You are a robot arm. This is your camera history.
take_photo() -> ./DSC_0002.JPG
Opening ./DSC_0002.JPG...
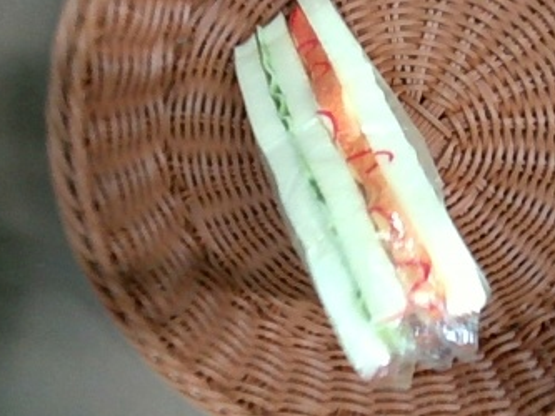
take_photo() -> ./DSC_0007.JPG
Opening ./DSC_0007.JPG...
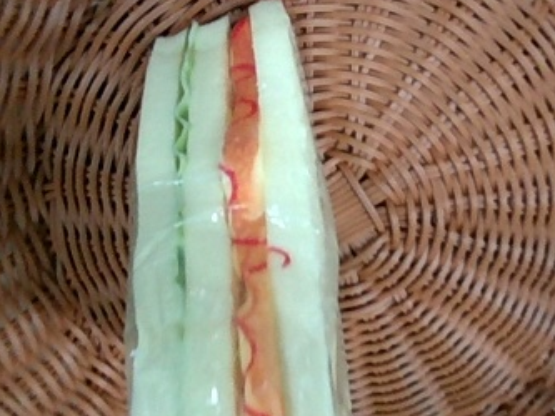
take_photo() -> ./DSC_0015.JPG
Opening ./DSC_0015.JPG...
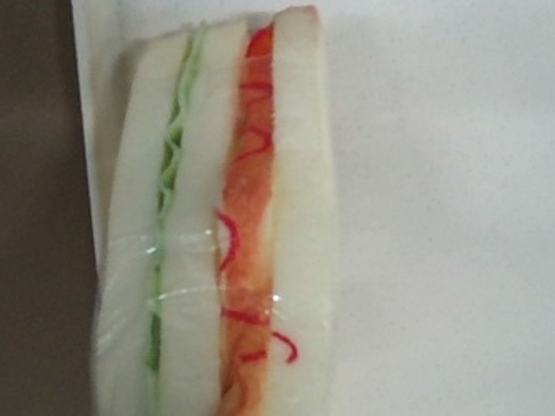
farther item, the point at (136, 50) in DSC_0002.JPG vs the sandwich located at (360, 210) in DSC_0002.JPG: point at (136, 50) in DSC_0002.JPG
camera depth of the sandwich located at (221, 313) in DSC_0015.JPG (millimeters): 116
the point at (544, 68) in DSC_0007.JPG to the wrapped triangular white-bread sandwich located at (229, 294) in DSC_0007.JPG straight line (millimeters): 140
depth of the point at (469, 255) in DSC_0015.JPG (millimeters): 217
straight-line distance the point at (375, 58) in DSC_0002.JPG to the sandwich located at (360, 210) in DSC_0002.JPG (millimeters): 99
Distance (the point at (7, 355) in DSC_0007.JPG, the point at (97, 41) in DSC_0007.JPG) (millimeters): 119
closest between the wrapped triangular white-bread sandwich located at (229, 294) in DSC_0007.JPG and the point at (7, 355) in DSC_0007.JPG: wrapped triangular white-bread sandwich located at (229, 294) in DSC_0007.JPG
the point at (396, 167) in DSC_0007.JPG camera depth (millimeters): 235
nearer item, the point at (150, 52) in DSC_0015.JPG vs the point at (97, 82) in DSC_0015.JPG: point at (150, 52) in DSC_0015.JPG
